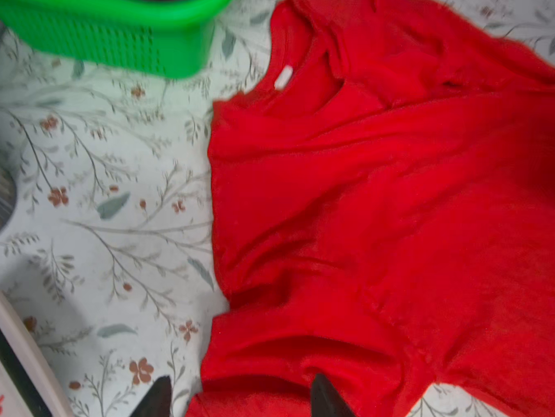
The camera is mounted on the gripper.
If the photo were flipped vertically, which side would the red cloth at pixel (424, 184) be on, right or left? right
Where would you grab the basket at pixel (84, 23), its right or left side, to pull it out toward the nearest side edge of the image? left
